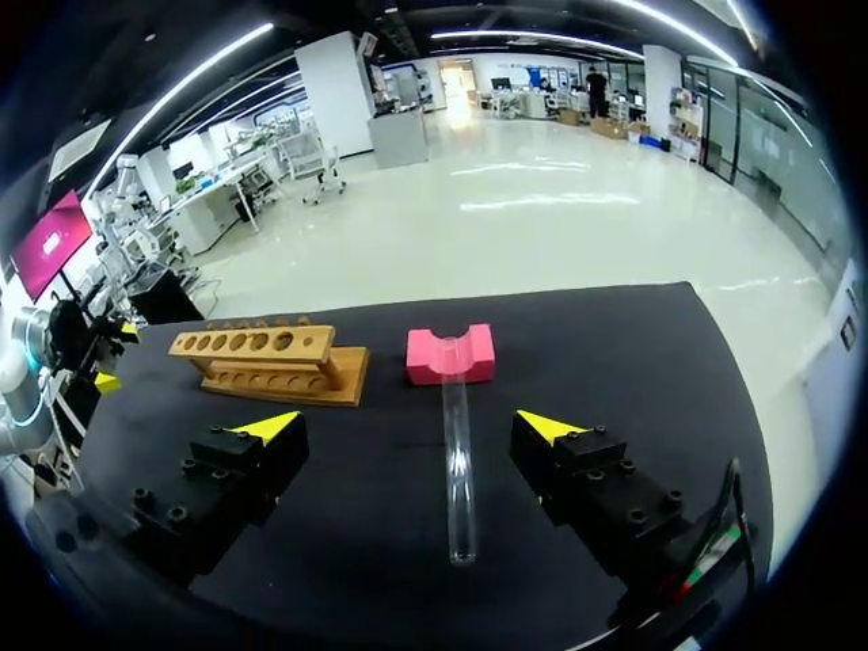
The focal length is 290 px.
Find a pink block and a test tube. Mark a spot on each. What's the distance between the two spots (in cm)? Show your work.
Pink block: pixel (429, 358), depth ≈ 25.6 cm
Test tube: pixel (456, 423), depth ≈ 24.0 cm
Gap in the image plane ≈ 6.2 cm
Depth gap = 25.6 - 24.0 = 1.6 cm
Distance = √(gap in the image plane² + depth gap²) = √(6.2² + 1.6²) = 6.4 cm
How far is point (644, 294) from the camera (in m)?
0.30
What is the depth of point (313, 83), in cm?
336.0
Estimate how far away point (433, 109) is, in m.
5.06
